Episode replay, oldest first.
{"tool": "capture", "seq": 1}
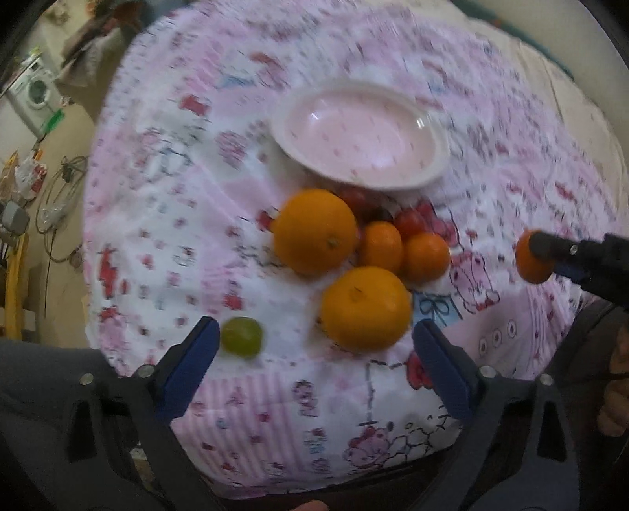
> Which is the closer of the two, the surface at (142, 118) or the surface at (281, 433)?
The surface at (281, 433).
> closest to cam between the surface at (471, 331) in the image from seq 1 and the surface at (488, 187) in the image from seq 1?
The surface at (471, 331) in the image from seq 1.
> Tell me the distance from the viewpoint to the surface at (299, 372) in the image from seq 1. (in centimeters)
15.3 cm.
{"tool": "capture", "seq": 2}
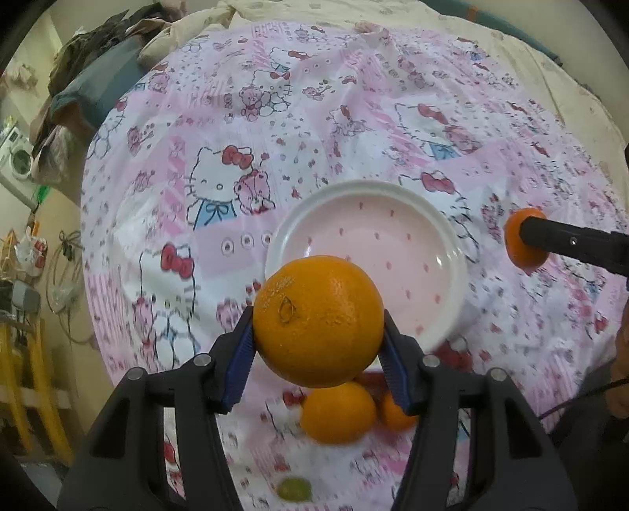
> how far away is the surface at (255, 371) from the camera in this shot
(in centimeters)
19.9 cm.
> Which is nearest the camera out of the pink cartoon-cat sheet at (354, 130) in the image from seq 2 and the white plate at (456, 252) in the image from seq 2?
The white plate.
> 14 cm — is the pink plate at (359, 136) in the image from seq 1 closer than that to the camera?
No.
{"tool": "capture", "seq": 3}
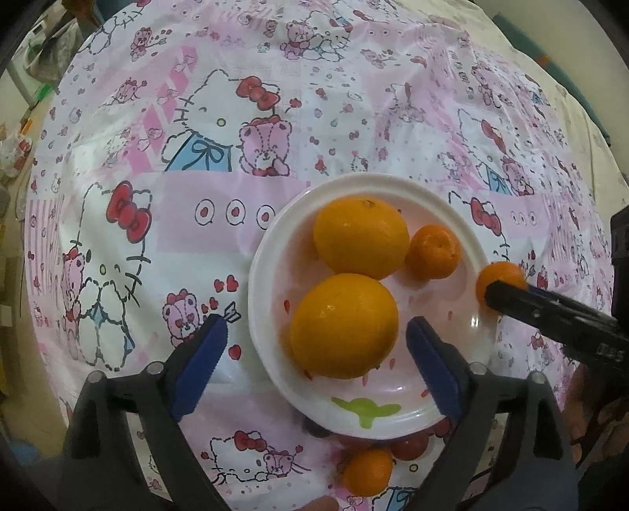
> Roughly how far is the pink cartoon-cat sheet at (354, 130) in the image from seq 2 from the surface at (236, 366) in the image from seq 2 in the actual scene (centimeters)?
33.4 cm.
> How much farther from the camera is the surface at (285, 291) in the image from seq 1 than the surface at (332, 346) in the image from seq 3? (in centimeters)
6.6 cm.
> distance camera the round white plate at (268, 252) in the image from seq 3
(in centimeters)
15.2 cm.
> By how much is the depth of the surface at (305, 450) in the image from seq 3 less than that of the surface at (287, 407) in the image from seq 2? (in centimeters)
5.4 cm.
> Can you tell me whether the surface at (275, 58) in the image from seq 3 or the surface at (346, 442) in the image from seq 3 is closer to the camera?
The surface at (346, 442) in the image from seq 3.
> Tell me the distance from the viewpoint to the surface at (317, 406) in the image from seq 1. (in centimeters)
14.2 cm.
